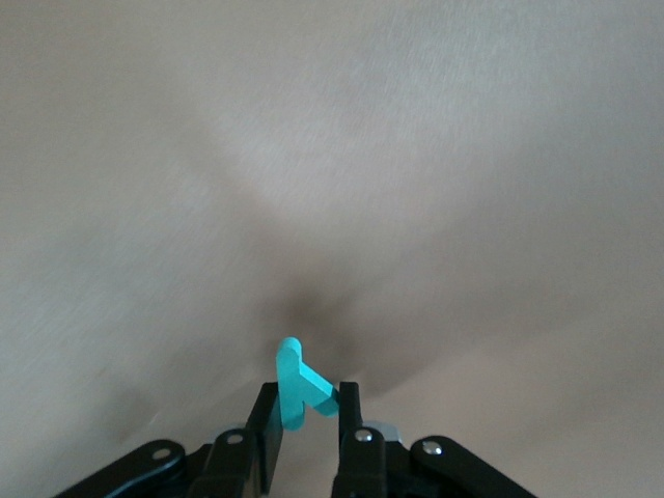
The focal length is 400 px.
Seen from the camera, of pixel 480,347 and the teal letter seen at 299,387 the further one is pixel 480,347.
